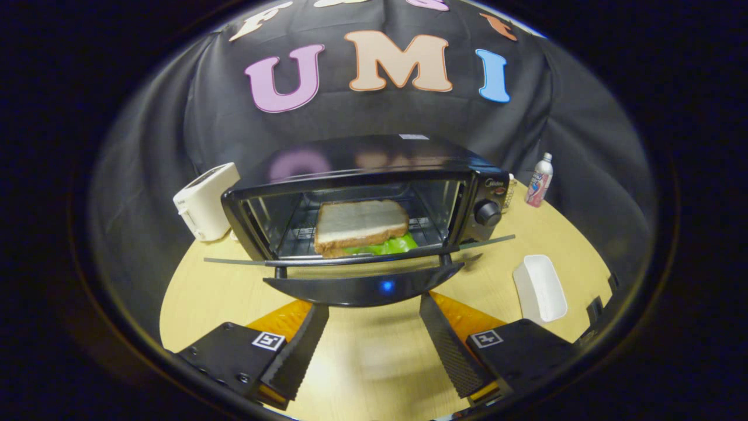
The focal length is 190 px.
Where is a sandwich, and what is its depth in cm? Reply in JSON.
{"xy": [362, 227], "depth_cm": 22.7}
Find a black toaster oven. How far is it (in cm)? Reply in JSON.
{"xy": [414, 170], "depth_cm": 17.2}
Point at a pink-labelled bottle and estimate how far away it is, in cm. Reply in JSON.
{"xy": [539, 180], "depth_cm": 41.8}
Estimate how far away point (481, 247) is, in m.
0.330
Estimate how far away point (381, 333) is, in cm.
20.7
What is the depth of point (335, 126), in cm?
56.3
